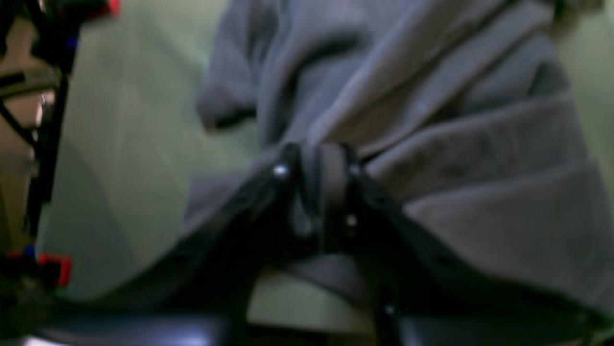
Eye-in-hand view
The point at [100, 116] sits 31.0 cm from the camera.
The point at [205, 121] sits 25.9 cm from the camera.
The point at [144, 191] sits 27.0 cm from the camera.
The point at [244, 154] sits 24.2 cm from the camera.
